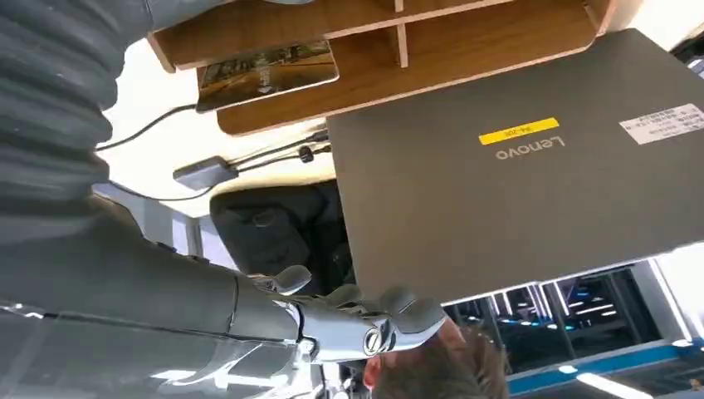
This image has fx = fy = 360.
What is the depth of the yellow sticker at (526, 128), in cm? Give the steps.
True size ≈ 7.7 cm
Endpoints: (479, 141), (557, 121)
Size in pixels = √((557 − 479)² + (141 − 121)²) = 81 px
Depth = focal length × true size / size in pixels = 360 × 7.7 / 81 = 34.2 cm
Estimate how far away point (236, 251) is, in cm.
56.5
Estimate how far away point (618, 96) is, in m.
0.355
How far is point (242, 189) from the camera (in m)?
0.591
